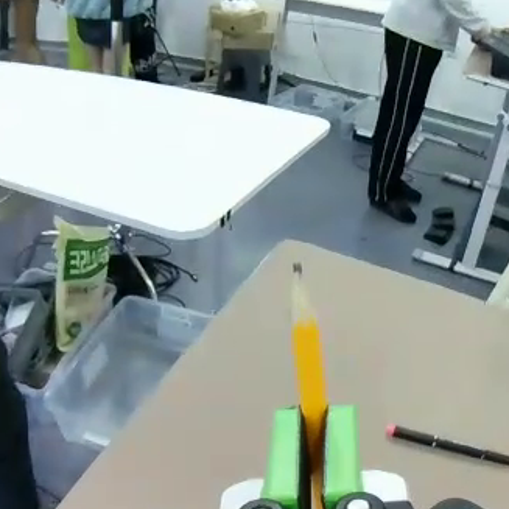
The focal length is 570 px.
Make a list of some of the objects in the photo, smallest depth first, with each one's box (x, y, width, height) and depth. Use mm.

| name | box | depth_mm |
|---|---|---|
| clear plastic bin | [16, 283, 101, 140] | 1449 |
| clear plastic bin | [44, 297, 166, 151] | 1576 |
| green and white bag | [54, 216, 57, 136] | 1620 |
| black slipper | [370, 199, 47, 25] | 2892 |
| black slipper | [394, 181, 28, 23] | 2969 |
| cardboard box | [209, 6, 59, 30] | 3696 |
| cardboard box | [221, 31, 53, 20] | 3795 |
| clear plastic bin | [269, 84, 89, 41] | 3947 |

